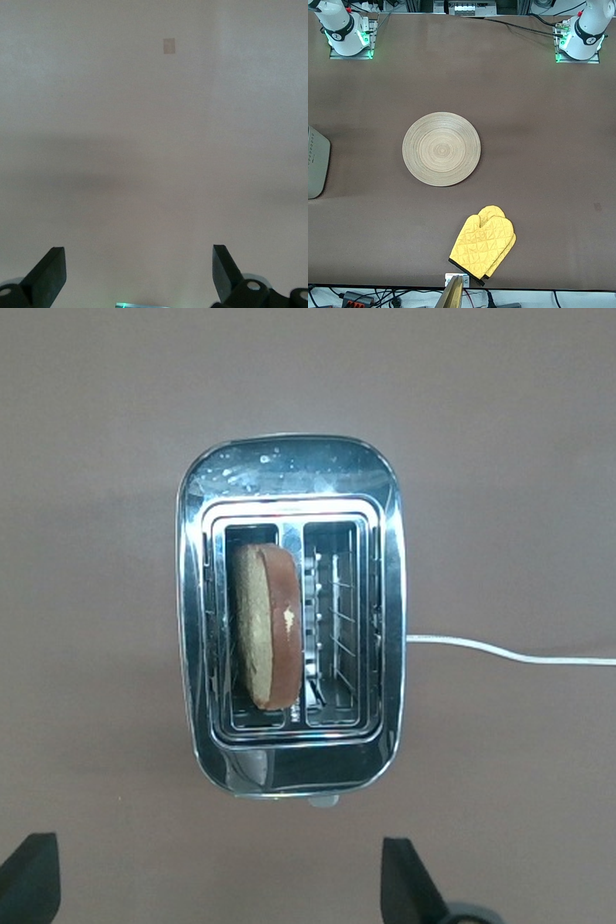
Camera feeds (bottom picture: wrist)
> how far is the bread at pixel [266, 624] in front of gripper along the direction its pointing
17.2 centimeters
> Is the toaster at pixel [287, 465] leftward or rightward of the gripper?
Right
> What distance along the pointing axis separates the jaws from the toaster at pixel [287, 465]?
21.2 centimeters
> Give the two-axis move, ignoring depth, that centers the gripper on the bread at pixel [266, 624].
1.5 centimeters right / 5.6 centimeters up
